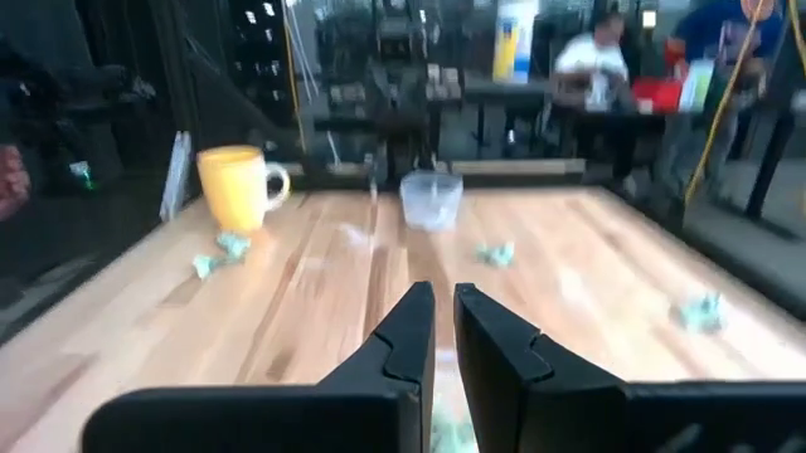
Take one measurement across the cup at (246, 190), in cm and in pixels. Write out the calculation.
Physical size ≈ 12.5 cm
Edge pixels: (238, 146), (255, 230)
Apparent size = sqrt((255 - 238)^2 + (230 - 146)^2) = 86 px
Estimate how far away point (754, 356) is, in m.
0.34
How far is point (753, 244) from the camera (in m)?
2.33
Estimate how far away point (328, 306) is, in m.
0.42
